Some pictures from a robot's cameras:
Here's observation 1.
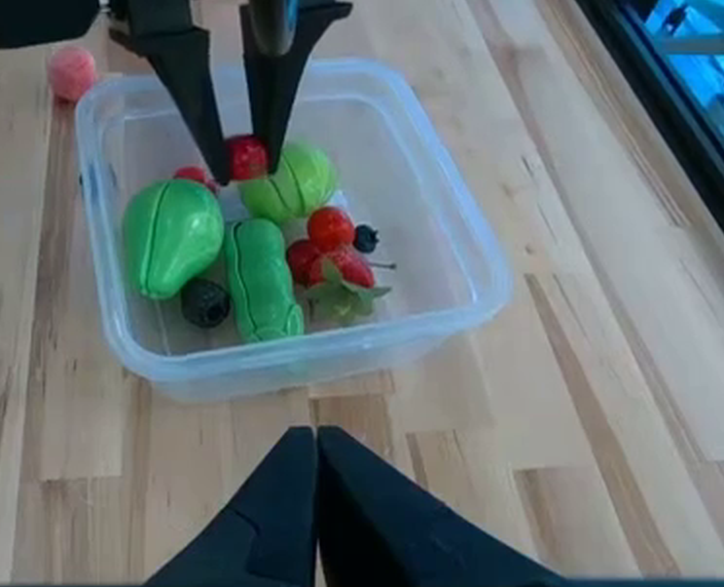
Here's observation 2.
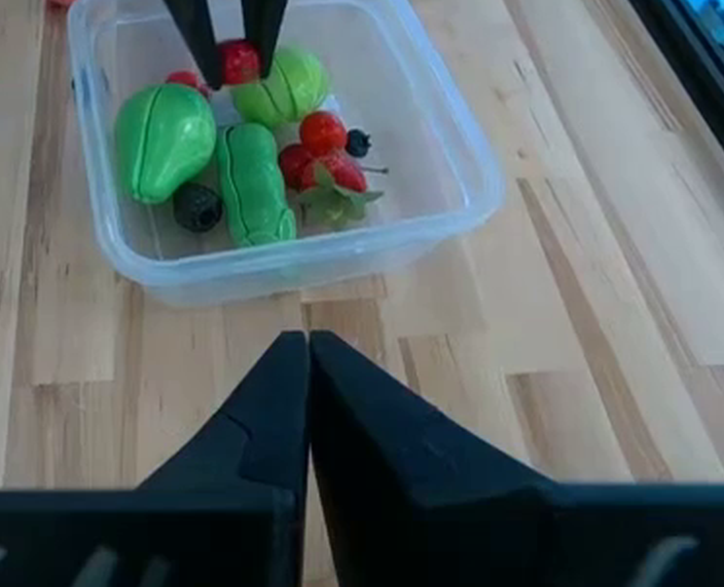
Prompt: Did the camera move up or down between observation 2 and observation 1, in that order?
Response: up

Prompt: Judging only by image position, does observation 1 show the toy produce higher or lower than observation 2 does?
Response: lower

